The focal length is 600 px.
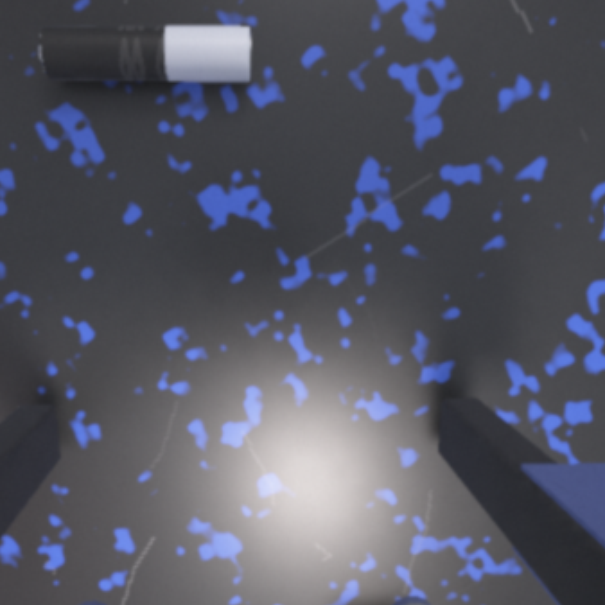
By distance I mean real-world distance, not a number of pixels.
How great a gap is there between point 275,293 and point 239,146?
3.5 centimetres

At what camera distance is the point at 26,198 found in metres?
0.141

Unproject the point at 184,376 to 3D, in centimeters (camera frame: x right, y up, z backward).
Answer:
(-3.0, -1.9, -14.9)

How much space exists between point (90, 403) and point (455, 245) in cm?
9.8

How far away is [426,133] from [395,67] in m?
0.016

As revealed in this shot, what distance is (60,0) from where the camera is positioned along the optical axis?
0.138 meters

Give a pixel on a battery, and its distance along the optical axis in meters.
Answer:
[146,52], 0.131 meters

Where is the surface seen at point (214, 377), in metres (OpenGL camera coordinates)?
(-0.022, -0.019, -0.149)

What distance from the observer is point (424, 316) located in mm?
153

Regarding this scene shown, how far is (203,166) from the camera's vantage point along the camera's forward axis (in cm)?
14.4

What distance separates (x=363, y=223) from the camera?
0.488ft

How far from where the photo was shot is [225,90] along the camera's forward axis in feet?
0.469

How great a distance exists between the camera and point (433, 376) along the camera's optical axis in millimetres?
154

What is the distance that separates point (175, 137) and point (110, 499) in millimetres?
92

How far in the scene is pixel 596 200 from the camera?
153 mm
